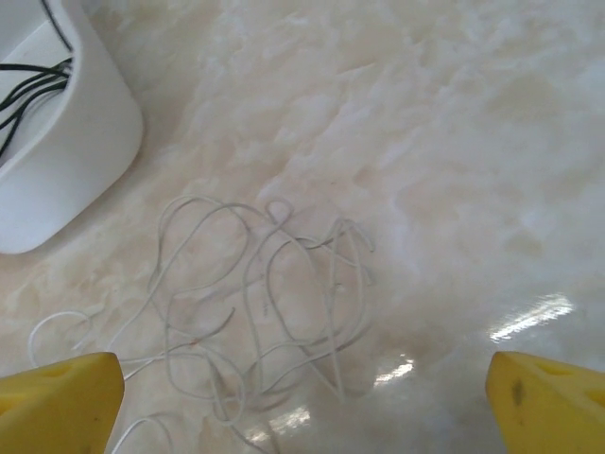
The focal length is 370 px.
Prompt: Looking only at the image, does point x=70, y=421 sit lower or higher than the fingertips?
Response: Lower

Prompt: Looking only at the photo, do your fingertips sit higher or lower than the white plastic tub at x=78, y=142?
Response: Lower

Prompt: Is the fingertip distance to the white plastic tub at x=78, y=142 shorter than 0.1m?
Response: No

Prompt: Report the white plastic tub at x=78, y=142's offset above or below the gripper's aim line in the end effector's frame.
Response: Up: 0.028m

